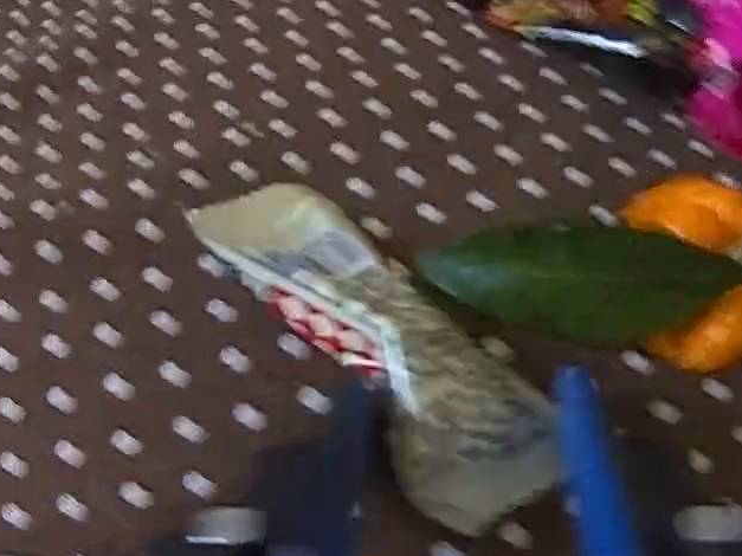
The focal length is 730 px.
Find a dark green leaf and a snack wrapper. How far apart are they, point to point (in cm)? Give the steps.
Dark green leaf: pixel (611, 286), depth: about 12.4 cm
Snack wrapper: pixel (472, 435), depth: about 11.6 cm
Gap across the image: about 3.4 cm
Depth gap = 12.4 - 11.6 = 0.8 cm
Straight-line distance = sqrt(gap across the image^2 + depth gap^2) = sqrt(3.4^2 + 0.8^2) = 3.5 cm
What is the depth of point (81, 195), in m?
0.149
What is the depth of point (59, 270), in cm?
13.5
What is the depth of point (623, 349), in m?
0.135
